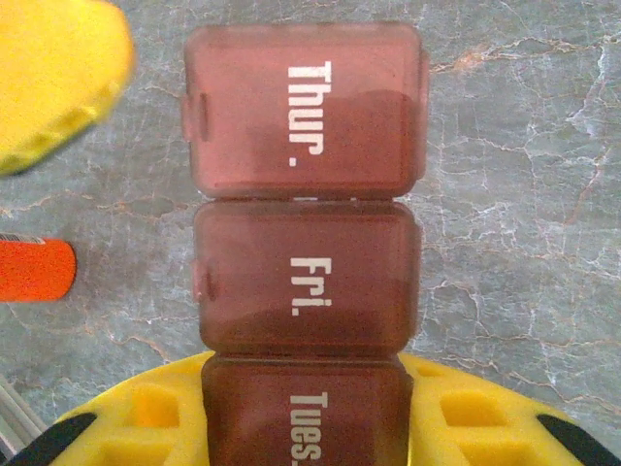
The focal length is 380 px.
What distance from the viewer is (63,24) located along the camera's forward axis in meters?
0.097

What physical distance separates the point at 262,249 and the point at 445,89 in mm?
188

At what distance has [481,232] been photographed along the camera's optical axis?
0.194 metres

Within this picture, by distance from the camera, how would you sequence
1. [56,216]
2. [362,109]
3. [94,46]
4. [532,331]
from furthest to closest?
[56,216]
[532,331]
[94,46]
[362,109]

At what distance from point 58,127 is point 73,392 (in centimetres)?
27.3

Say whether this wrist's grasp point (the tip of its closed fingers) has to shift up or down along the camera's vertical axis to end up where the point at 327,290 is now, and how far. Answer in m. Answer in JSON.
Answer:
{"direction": "up", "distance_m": 0.025}

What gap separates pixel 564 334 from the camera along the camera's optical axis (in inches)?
6.85

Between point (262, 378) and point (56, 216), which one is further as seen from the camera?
point (56, 216)

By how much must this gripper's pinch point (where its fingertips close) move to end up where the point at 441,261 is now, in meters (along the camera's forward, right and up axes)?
(0.107, 0.067, 0.018)

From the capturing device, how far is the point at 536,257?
183mm

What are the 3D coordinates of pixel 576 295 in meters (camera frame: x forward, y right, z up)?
(0.174, 0.122, -0.031)

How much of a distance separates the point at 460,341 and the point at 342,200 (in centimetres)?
15.6

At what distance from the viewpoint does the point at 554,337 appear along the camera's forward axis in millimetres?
175

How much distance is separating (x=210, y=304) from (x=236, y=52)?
43 mm

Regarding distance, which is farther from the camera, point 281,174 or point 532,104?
point 532,104

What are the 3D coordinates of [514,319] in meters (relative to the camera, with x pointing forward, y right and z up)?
(0.183, 0.097, -0.044)

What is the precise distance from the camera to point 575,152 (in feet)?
0.599

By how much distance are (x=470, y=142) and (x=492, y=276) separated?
7.2 centimetres

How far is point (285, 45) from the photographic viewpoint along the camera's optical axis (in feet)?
0.197

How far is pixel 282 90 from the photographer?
0.061 meters

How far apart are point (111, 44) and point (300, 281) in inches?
3.26

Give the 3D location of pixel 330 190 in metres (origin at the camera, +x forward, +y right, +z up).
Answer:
(0.064, 0.003, 0.007)

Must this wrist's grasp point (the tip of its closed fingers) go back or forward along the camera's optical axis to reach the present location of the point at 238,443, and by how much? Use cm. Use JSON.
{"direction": "back", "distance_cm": 2.3}

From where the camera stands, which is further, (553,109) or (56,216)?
(56,216)

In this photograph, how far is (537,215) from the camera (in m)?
0.185

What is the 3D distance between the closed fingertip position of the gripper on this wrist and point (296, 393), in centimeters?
2.5

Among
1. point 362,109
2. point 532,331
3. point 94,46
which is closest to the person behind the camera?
point 362,109
